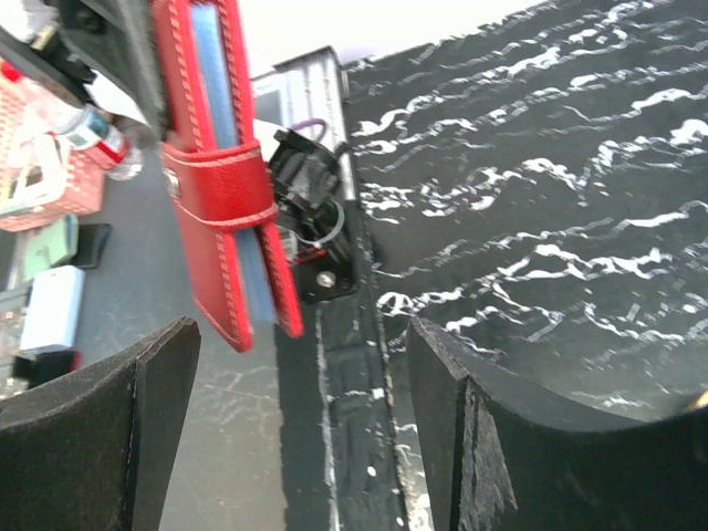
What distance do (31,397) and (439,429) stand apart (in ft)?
0.28

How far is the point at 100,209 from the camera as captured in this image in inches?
29.31

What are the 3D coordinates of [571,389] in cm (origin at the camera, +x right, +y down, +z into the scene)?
(19.7, 11.3, 44.6)

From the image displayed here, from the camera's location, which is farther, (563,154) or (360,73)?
(360,73)

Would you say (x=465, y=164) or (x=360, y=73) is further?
(x=360, y=73)

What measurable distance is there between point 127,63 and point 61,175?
64.0 cm

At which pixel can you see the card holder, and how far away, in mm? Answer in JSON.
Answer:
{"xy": [215, 187], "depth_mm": 126}

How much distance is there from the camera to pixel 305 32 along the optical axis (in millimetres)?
701

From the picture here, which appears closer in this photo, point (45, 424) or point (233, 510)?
point (45, 424)

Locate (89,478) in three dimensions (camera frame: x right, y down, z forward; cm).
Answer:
(-4.4, 3.5, 7.6)

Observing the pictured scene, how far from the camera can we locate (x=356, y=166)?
627mm

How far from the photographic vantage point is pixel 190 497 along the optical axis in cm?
50.6

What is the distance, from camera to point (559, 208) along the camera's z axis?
0.52 meters

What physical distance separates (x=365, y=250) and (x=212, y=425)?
0.27 m

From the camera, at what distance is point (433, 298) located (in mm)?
521

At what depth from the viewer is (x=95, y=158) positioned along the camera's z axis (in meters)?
0.70

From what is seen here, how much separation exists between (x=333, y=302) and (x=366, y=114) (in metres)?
0.27

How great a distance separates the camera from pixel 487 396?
8.3 centimetres
